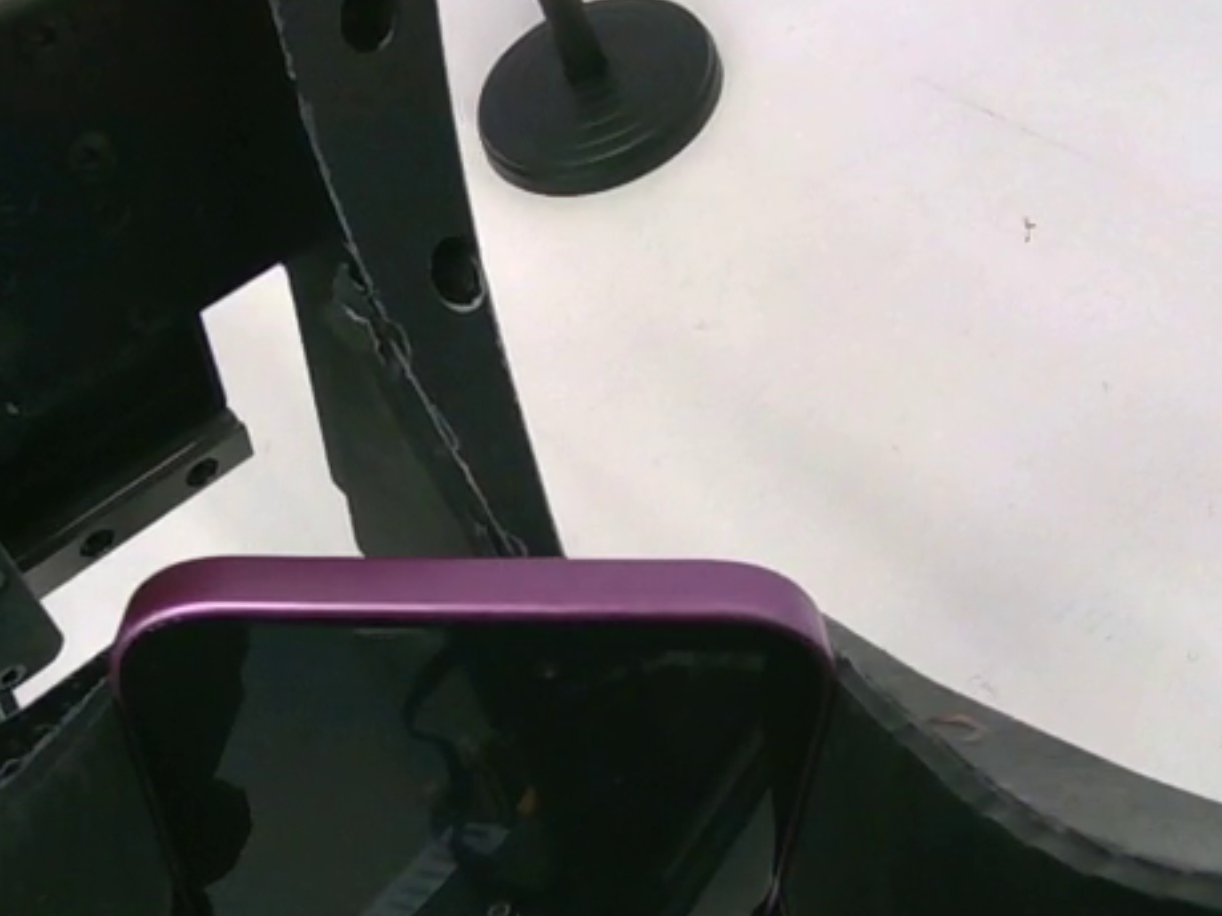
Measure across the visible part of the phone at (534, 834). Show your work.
True size: about 5.9 cm
Opposite edges: (163, 834), (738, 834)
Size in the image = 738 - 163 = 575 px
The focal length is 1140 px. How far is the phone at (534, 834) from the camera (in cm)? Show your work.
Distance from the camera = focal length * true size / size in the image = 1140 * 5.9 / 575 = 11.7 cm
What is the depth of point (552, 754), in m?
0.111
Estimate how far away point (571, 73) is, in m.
0.514
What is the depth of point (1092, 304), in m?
0.384
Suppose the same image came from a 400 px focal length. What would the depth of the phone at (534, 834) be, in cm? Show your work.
Distance from the camera = focal length * true size / size in the image = 400 * 5.9 / 575 = 4.1 cm
